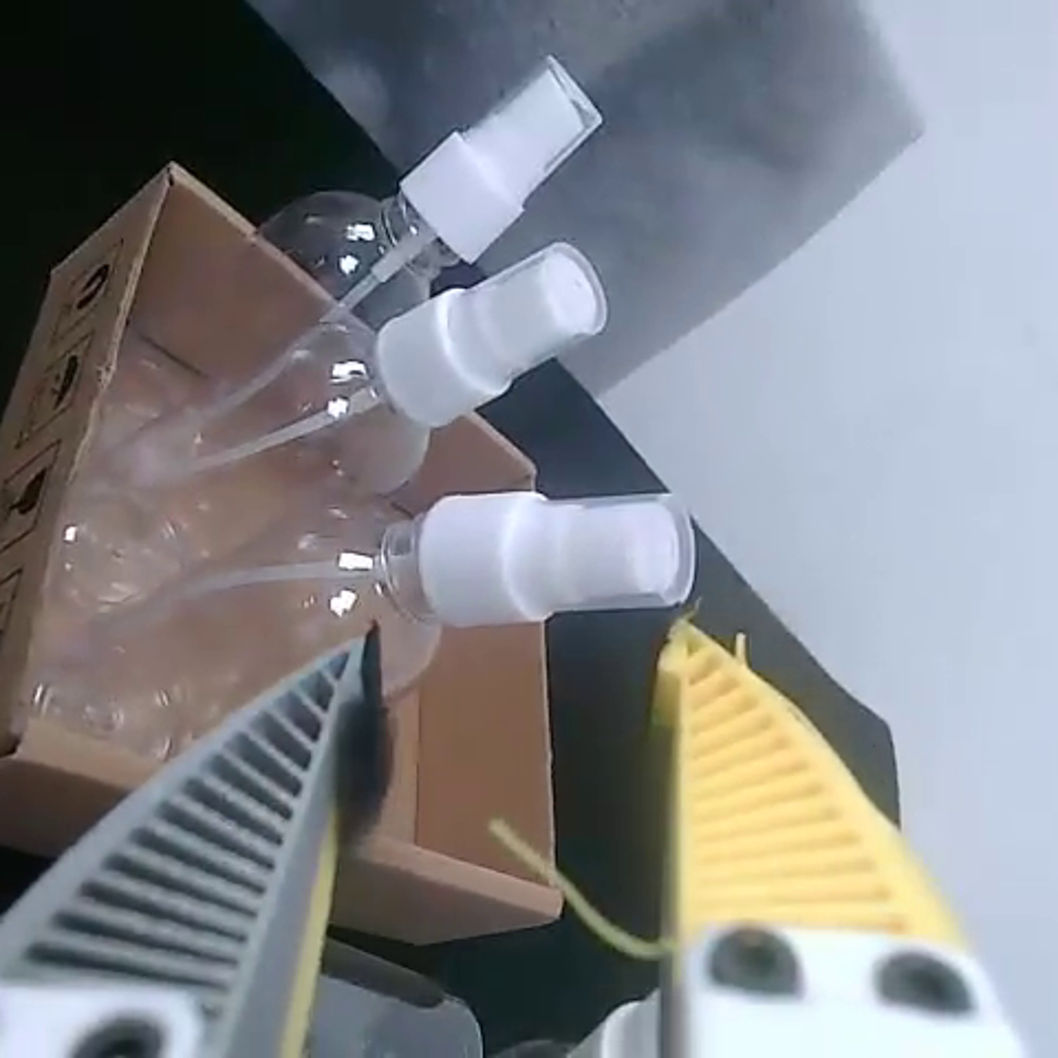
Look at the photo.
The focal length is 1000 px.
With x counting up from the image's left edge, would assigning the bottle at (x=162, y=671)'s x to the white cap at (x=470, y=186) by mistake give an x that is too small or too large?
Too small.
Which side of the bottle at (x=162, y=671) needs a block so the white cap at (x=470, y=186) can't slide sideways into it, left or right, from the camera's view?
Right.
